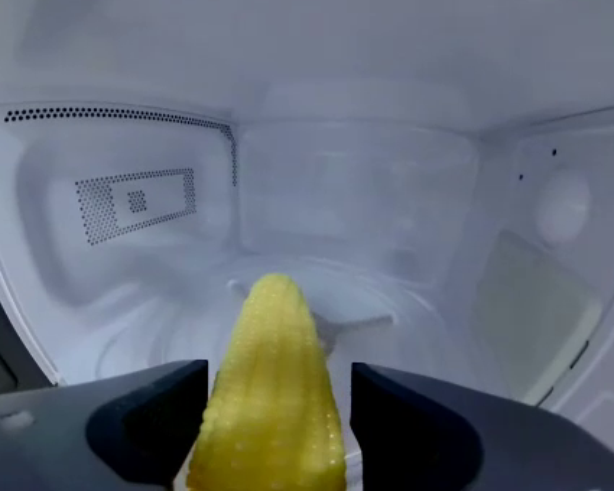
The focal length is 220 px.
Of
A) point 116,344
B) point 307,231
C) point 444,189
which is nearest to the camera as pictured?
point 116,344

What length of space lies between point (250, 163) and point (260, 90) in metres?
0.107

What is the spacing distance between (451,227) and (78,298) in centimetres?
35.4

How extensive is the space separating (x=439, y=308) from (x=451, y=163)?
0.147m

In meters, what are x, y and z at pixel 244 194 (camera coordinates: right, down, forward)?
(-0.088, -0.074, 0.300)

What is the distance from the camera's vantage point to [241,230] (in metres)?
0.310

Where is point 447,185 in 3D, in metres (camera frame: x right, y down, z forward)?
(0.148, -0.064, 0.211)

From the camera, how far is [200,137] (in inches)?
8.74

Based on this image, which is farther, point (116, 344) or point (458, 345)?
point (458, 345)

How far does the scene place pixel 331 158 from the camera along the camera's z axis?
0.249 m

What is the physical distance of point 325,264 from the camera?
264mm

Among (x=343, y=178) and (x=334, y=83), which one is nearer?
(x=334, y=83)

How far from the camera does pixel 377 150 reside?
0.748 ft

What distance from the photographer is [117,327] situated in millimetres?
135

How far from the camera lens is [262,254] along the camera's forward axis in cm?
28.5

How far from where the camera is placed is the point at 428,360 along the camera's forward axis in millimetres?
149

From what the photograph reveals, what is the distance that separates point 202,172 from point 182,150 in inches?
1.72
